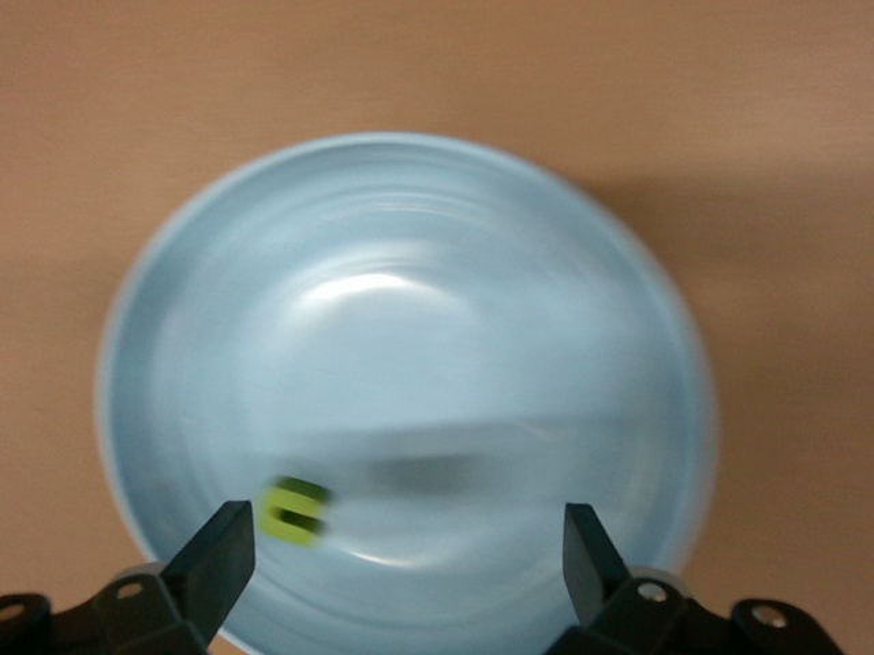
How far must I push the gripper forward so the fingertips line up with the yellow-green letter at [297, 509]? 0.031 metres.
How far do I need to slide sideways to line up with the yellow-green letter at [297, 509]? 0.043 metres to the left.
